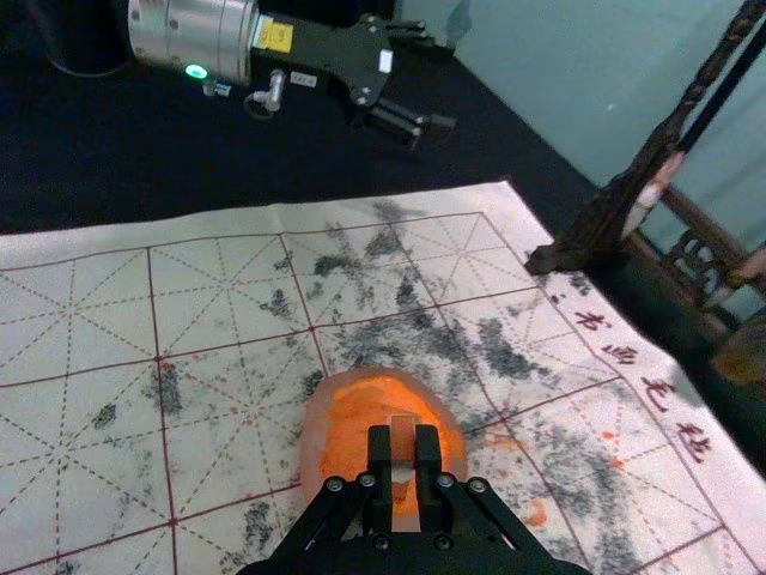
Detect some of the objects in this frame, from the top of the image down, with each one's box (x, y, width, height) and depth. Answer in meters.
calligraphy brush: [621, 20, 145, 220]; 0.324 m
white calligraphy practice cloth: [0, 182, 766, 393]; 0.281 m
orange paint dish: [300, 368, 167, 163]; 0.270 m

